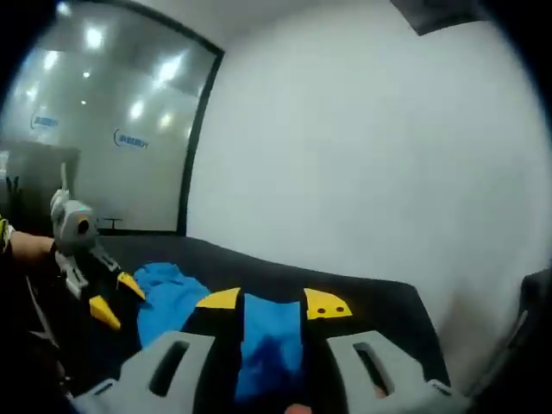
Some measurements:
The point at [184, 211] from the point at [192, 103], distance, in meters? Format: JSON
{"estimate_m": 0.80}
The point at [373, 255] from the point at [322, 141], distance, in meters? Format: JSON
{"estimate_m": 0.47}
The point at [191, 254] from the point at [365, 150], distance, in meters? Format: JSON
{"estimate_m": 0.78}
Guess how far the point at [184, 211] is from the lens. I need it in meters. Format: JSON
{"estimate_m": 1.13}
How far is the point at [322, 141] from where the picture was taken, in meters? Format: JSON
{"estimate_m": 0.68}
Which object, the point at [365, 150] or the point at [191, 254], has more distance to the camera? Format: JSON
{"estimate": "point at [191, 254]"}
